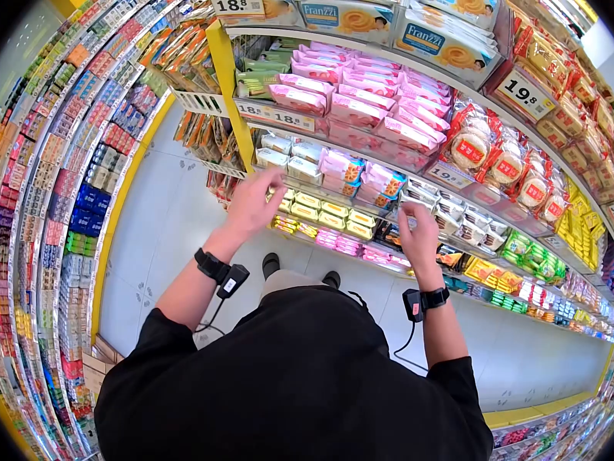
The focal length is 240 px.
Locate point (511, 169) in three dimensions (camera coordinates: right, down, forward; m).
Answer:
(0.419, -0.129, 0.336)

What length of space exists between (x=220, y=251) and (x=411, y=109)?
1.394 feet

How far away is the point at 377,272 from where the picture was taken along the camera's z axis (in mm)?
1626

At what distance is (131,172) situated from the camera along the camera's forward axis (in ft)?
5.700

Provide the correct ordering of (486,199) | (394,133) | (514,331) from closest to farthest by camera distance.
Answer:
(394,133) < (486,199) < (514,331)

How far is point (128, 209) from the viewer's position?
176.5 centimetres

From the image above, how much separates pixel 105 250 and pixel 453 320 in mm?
2592

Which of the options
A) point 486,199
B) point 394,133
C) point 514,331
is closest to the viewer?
point 394,133

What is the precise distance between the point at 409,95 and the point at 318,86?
178 millimetres

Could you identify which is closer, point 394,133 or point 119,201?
point 394,133

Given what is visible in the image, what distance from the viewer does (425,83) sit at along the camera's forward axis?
38.6cm

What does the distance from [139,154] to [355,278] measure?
7.302 ft

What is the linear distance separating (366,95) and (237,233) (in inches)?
13.23

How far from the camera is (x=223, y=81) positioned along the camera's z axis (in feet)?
1.298

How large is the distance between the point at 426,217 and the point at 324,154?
30.8 centimetres

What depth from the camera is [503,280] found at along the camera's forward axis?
2.728ft

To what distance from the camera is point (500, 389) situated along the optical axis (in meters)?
1.456

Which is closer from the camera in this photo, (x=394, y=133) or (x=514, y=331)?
(x=394, y=133)

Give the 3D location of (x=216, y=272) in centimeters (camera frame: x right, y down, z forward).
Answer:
(-16.0, 7.2, 39.0)

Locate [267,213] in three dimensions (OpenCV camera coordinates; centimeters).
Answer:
(-7.2, -3.2, 42.3)

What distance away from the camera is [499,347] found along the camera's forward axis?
1455 mm

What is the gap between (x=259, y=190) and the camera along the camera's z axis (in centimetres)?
40.2
